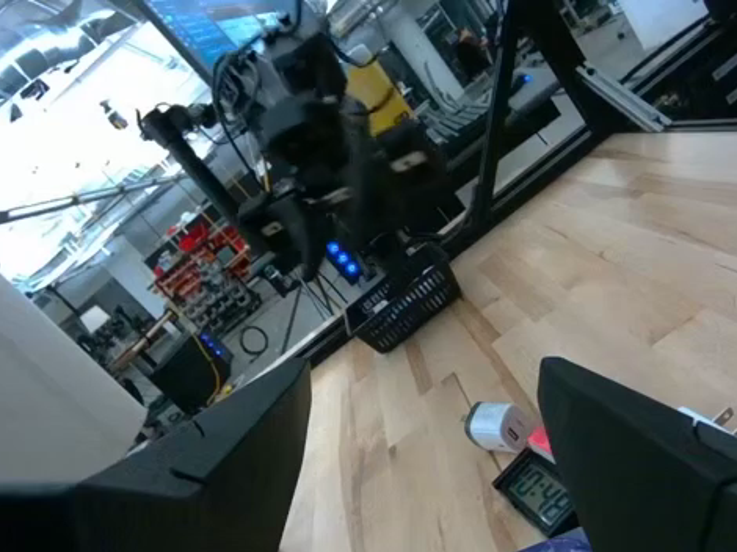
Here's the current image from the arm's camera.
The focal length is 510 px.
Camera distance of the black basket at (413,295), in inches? 24.2
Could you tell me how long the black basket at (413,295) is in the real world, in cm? 14.0
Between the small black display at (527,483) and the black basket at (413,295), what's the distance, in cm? 33.2
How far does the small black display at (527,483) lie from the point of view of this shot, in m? 0.303
